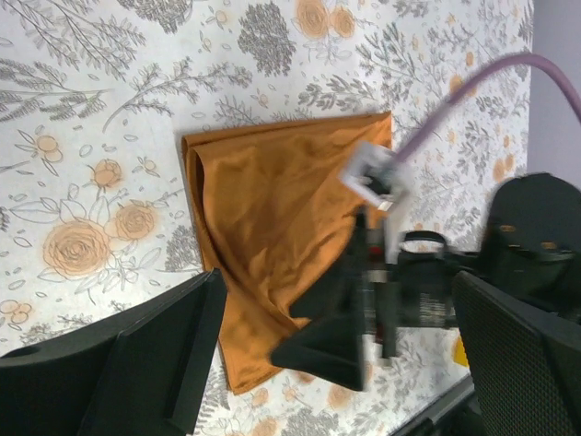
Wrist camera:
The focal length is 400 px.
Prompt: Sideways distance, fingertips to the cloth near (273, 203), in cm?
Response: left: 6.3 cm

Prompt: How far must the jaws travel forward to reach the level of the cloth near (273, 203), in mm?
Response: 174 mm

